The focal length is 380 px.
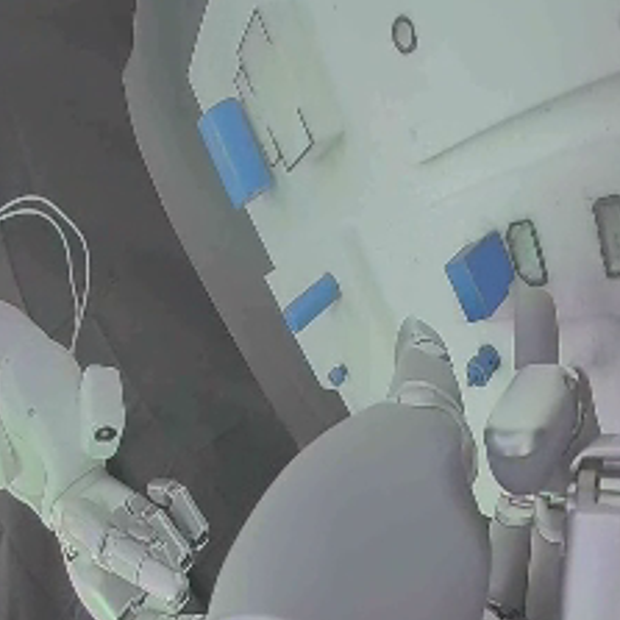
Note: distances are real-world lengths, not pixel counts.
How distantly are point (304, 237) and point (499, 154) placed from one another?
17.2 cm

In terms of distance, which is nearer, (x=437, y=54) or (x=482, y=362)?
(x=437, y=54)

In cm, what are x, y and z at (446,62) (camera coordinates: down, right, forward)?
(-7.3, 4.2, 12.3)

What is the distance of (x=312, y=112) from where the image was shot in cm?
18.9

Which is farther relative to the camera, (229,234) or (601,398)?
(229,234)

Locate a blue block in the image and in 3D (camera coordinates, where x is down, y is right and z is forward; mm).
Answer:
(476,273), at (-11, 56, 123)

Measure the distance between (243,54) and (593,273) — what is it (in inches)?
8.02

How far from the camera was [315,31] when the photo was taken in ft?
0.60

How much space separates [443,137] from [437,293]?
0.238 feet

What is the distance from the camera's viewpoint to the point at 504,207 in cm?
12.7

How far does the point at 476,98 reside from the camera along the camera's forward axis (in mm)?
118

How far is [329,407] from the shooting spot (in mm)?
453

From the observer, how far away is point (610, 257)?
96 millimetres

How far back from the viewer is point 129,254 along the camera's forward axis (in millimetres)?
957

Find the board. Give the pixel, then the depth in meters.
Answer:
[593,12], 0.074 meters

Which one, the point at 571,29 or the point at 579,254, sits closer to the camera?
the point at 571,29

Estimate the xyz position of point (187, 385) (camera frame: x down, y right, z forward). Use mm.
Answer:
(148, -336, 1034)

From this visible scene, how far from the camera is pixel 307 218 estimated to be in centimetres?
26.8

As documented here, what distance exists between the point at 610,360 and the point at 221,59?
30.0 centimetres
